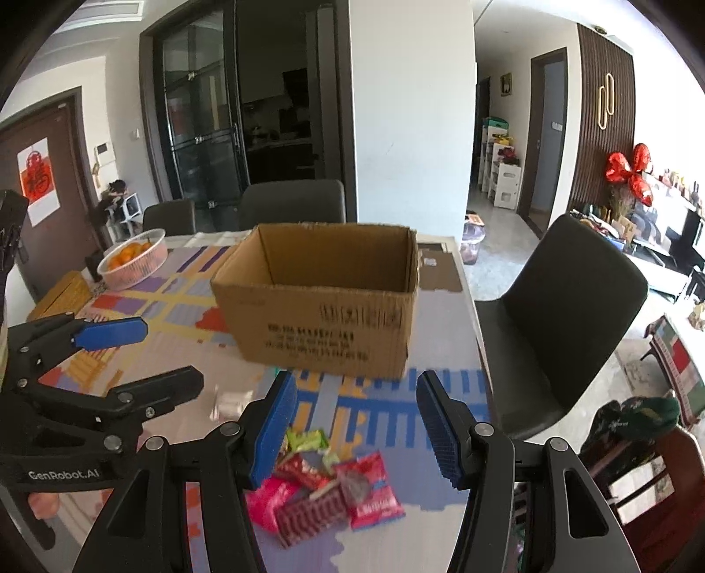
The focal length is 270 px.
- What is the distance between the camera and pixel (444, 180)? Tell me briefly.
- Somewhere near 48.8in.
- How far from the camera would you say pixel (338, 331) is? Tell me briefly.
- Roughly 11.4in from the viewpoint.
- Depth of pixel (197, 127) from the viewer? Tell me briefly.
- Roughly 52.0in.
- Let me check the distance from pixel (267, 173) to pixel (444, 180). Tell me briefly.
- Approximately 109.9in.
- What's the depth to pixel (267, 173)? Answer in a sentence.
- Pixel (267, 173) sits about 125.9in away.
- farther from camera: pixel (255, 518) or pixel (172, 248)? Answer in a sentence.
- Pixel (172, 248), it's more distant.
